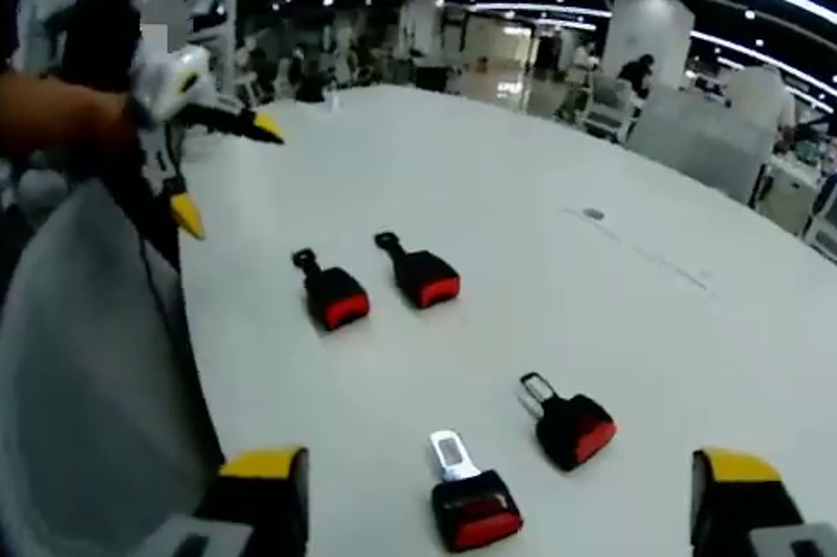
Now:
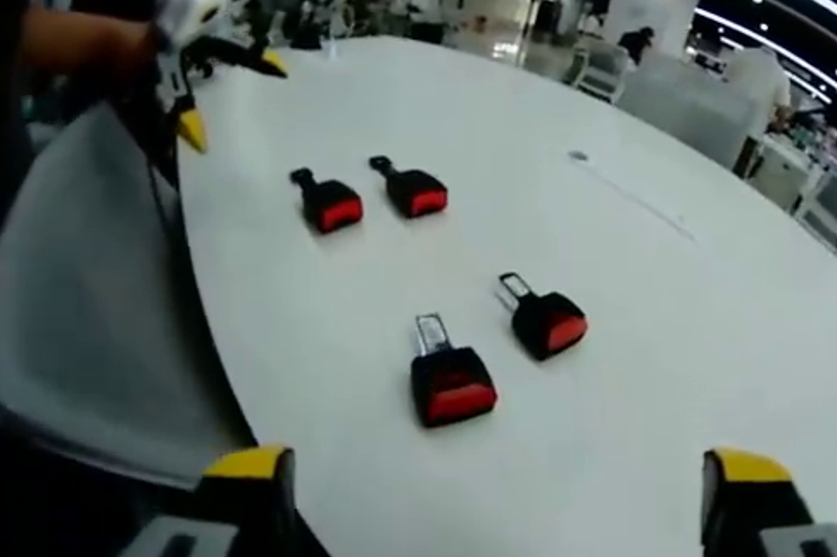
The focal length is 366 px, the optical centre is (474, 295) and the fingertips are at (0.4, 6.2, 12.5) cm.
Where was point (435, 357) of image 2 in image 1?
[457, 485]
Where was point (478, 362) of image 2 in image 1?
[502, 487]
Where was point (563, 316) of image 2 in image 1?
[591, 423]
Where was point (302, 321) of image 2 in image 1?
[311, 436]
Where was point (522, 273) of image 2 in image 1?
[543, 372]
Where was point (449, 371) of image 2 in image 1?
[472, 499]
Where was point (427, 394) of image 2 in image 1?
[452, 524]
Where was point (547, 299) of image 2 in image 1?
[573, 402]
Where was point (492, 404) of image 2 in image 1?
[519, 528]
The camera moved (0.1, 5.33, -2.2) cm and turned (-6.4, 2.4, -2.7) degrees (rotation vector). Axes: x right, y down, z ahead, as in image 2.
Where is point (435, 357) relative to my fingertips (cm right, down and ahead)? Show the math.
Match in image 1: (457, 485)
Lens distortion: too large to triangulate
Depth ≈ 24.1 cm
Right of the camera = (x − centre x) × depth / focal length = (435 − 474) × 24.1 / 366 = -2.6 cm
Down from the camera = (y − centre y) × depth / focal length = (357 − 295) × 24.1 / 366 = 4.1 cm
Offset = (right, down, depth) − fingertips = (-2.6, 4.1, 24.1) − (0.4, 6.2, 12.5) = (-3.0, -2.1, 11.6) cm
Between the fingers? no
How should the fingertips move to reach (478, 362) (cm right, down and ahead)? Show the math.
Match in image 1: (502, 487)
Lens distortion: too large to triangulate
Depth ≈ 24.2 cm
Right of the camera = (x − centre x) × depth / focal length = (478 − 474) × 24.2 / 366 = 0.3 cm
Down from the camera = (y − centre y) × depth / focal length = (362 − 295) × 24.2 / 366 = 4.4 cm
Offset = (right, down, depth) − fingertips = (0.3, 4.4, 24.2) − (0.4, 6.2, 12.5) = (-0.1, -1.8, 11.7) cm
Between the fingers? no
